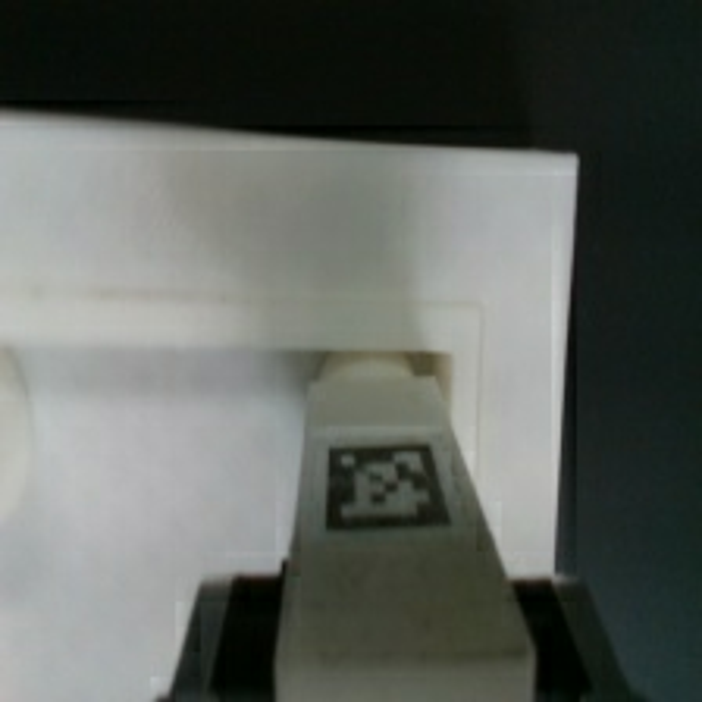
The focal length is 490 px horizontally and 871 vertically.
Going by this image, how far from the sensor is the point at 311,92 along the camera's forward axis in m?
0.136

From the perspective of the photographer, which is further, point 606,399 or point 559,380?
point 606,399

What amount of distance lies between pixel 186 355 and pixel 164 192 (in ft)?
0.125

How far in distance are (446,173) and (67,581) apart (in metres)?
0.131

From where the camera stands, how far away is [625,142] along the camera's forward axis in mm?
141

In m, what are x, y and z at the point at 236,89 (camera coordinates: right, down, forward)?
(-0.033, -0.039, 0.136)

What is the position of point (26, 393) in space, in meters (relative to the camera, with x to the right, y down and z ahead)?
(-0.095, 0.008, 0.142)

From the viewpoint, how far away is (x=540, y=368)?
119 mm

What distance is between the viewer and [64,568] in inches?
5.94

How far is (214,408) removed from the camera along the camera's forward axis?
14.5 cm

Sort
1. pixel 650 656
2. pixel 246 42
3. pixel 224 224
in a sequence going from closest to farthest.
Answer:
1. pixel 224 224
2. pixel 246 42
3. pixel 650 656

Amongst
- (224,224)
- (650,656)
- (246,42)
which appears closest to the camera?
(224,224)

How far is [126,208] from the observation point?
4.39 inches

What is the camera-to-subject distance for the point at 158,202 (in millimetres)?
111

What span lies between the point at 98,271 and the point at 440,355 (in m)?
0.080

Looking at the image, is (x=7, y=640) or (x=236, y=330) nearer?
(x=236, y=330)

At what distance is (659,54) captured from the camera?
0.138 m

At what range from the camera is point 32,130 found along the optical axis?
109 millimetres

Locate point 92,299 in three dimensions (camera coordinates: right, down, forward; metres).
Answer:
(-0.061, -0.006, 0.115)

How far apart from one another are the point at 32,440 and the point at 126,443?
2.7 cm

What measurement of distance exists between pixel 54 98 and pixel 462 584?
5.13 inches

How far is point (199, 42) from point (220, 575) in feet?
0.287
